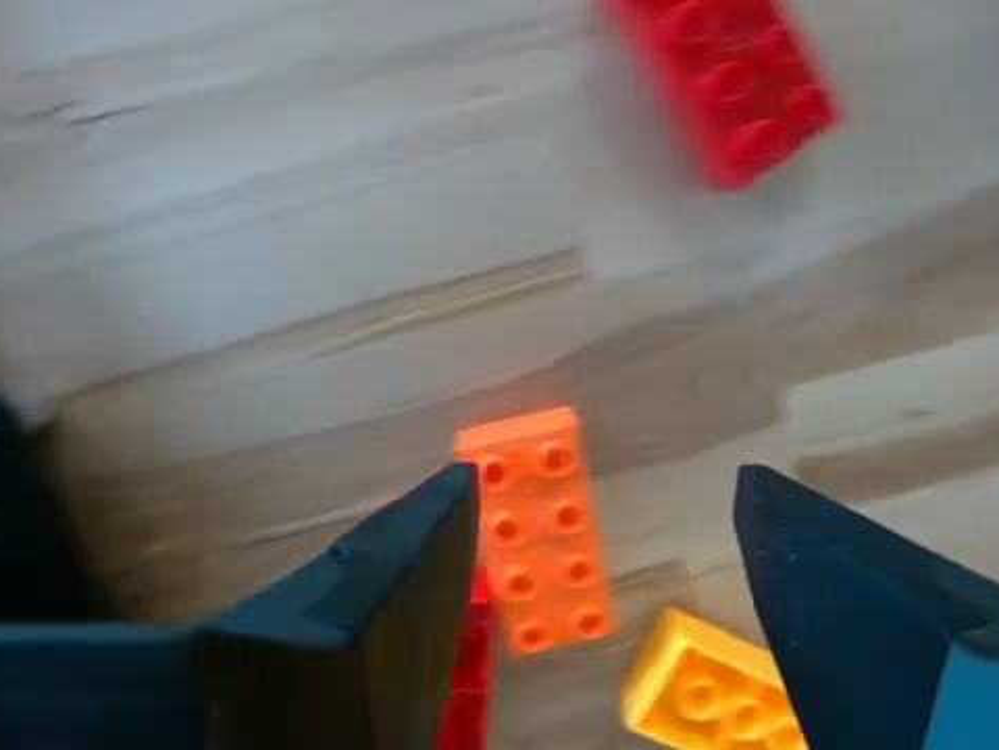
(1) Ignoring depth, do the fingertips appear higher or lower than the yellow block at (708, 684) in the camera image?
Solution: Higher.
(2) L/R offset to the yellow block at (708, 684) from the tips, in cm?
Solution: Right: 3.5 cm.
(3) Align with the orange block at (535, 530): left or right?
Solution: Left.
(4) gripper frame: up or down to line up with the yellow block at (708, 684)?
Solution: Down.
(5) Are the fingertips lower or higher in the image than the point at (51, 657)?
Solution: Higher.
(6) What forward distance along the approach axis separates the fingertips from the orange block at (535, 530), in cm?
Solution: 6.3 cm.
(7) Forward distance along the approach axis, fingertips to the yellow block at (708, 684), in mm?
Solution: 61 mm.
